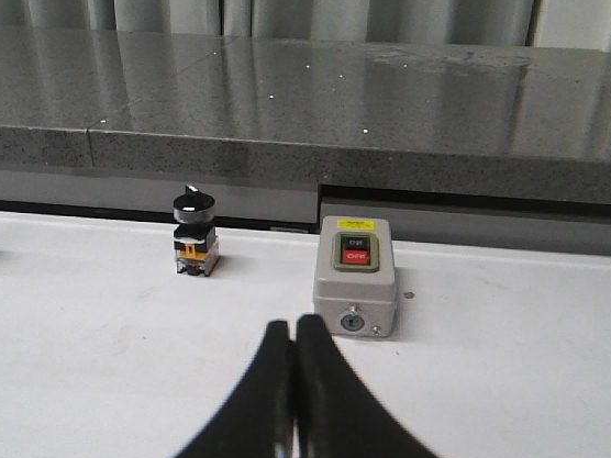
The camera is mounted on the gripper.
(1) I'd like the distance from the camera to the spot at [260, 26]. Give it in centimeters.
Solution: 104.9 cm.
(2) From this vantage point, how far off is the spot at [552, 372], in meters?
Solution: I'd estimate 0.377 m.
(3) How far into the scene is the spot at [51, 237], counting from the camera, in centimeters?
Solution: It's 51.9 cm away.
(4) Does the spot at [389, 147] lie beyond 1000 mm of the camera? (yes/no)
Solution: no
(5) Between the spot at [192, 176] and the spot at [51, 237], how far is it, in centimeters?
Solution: It's about 14.8 cm.
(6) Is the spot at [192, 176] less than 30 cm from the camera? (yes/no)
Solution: no
